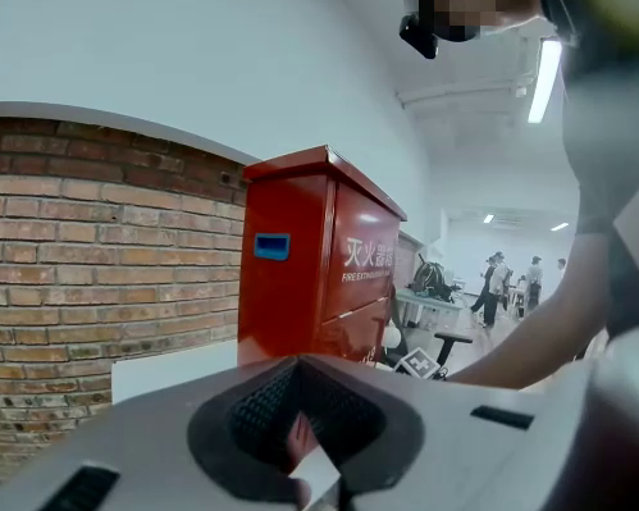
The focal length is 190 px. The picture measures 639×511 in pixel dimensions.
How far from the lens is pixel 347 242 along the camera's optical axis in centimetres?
27.8

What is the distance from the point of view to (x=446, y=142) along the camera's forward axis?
8.694 feet

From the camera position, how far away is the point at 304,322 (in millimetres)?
247

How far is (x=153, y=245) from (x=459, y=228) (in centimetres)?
475.6

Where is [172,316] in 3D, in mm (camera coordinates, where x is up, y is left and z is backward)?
(-203, 478, -509)

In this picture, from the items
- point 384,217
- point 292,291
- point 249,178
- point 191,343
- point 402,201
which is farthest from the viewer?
point 402,201

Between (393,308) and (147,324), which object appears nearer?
(147,324)

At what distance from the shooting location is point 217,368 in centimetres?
52.2

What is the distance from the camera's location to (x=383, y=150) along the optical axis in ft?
4.576

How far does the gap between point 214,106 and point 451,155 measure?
12.265ft

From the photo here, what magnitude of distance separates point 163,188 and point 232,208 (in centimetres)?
24.8

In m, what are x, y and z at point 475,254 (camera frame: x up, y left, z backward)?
(0.041, -3.270, -3.535)

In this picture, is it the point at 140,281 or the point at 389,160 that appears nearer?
the point at 140,281

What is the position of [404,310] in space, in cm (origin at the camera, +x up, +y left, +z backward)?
(-95.1, -148.8, -321.9)

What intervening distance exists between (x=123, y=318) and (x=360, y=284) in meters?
0.658

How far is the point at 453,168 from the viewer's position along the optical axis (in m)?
2.849

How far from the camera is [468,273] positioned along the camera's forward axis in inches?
143.44

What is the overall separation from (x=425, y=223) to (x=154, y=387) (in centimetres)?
357.1

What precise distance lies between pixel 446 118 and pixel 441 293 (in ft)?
7.624

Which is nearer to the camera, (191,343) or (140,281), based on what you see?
(140,281)

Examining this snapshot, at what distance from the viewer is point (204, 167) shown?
548 millimetres

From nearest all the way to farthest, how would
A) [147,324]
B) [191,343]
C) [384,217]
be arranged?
[384,217], [147,324], [191,343]

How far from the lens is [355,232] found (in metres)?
0.294
